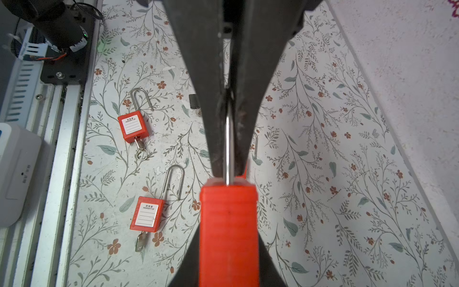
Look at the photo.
What's the fingertip-to-target distance if the target is the red padlock near (x=131, y=122)? Measure in cm. Format: JSON
Answer: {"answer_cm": 27.6}
